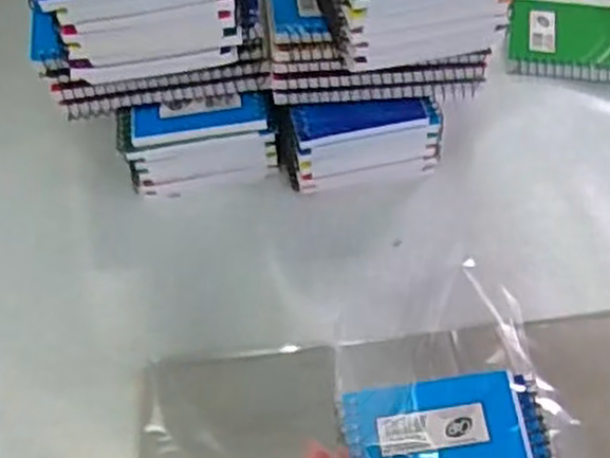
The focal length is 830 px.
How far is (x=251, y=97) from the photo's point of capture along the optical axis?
519 millimetres

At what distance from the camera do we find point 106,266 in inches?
20.65

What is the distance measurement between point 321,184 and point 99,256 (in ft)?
0.480

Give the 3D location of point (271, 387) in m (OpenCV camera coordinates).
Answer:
(-0.016, 0.087, 0.457)

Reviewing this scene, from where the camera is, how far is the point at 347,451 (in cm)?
37.5

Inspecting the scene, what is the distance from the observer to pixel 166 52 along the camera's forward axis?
0.455 meters

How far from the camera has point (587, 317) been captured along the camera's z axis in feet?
1.565

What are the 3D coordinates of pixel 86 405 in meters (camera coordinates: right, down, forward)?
(-0.115, 0.095, 0.459)

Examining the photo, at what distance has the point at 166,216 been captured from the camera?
0.547 m

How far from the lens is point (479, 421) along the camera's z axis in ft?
1.243

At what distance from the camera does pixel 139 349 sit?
1.572ft

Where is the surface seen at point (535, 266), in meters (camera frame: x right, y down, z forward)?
(0.145, 0.023, 0.502)

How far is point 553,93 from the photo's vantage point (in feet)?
1.894

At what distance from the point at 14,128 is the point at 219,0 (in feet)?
0.784
